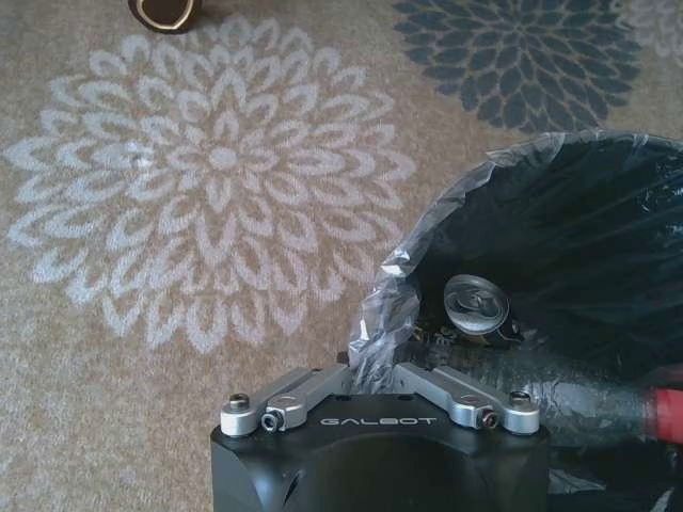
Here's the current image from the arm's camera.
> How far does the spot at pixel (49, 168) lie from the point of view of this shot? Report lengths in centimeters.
46.3 centimeters
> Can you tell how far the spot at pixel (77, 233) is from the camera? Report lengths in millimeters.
443 millimeters
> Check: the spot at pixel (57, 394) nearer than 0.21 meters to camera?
no
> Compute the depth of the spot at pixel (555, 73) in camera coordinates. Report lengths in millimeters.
603 millimeters
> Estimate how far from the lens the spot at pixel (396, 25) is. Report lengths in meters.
0.596 meters
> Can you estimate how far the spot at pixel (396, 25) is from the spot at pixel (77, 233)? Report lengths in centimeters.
49.5 centimeters
